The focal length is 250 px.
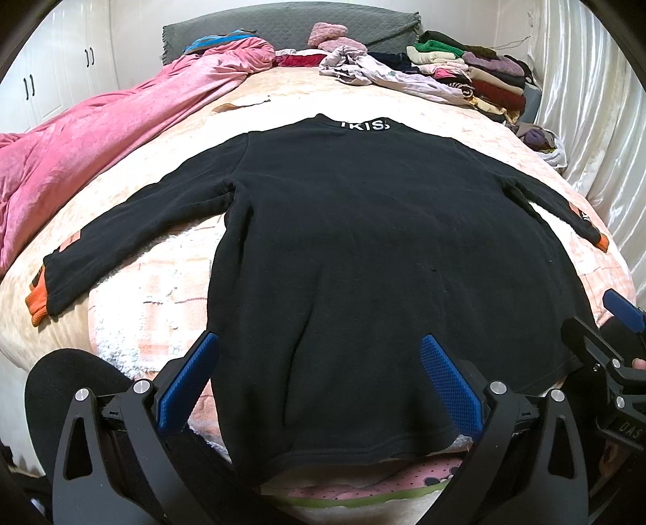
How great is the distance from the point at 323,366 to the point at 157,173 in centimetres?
36.4

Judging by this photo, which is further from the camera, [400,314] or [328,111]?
[328,111]

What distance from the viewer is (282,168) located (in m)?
0.266

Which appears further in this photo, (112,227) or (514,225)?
(514,225)

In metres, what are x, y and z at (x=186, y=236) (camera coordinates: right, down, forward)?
(-0.127, -0.028, 0.209)

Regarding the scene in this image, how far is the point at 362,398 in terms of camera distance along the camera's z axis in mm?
137

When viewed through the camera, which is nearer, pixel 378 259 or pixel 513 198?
pixel 378 259

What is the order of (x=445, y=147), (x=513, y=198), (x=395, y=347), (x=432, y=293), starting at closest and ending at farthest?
(x=395, y=347) → (x=432, y=293) → (x=513, y=198) → (x=445, y=147)

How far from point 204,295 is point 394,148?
0.314 metres

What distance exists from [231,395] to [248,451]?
3.9cm

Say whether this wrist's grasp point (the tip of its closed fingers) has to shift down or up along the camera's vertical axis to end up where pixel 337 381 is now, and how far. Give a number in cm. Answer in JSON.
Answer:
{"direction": "down", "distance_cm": 3.7}

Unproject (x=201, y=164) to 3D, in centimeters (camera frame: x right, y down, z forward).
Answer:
(-15.4, -13.1, 27.5)

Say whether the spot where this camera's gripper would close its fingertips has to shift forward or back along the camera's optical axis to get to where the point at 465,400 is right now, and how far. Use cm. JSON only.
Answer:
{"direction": "back", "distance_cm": 6.6}

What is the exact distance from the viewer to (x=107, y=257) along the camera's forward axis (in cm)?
18.1

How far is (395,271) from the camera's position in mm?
187

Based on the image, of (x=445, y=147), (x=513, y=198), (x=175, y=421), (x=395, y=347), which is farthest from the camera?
(x=445, y=147)

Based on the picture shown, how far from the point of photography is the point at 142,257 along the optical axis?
0.634 ft

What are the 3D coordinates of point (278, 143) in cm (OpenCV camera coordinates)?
(-5.8, -16.6, 30.3)

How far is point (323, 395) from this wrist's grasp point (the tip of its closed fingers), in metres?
0.044

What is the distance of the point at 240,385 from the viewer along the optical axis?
0.137 metres

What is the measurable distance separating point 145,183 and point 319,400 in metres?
0.369

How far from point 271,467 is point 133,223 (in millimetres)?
265

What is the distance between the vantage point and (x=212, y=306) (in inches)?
6.25

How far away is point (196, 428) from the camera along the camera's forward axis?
0.443 feet

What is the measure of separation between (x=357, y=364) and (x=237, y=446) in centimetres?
9.5

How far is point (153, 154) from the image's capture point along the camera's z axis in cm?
36.1

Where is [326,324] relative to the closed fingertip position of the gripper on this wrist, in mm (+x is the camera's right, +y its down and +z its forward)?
(3, 4, 33)
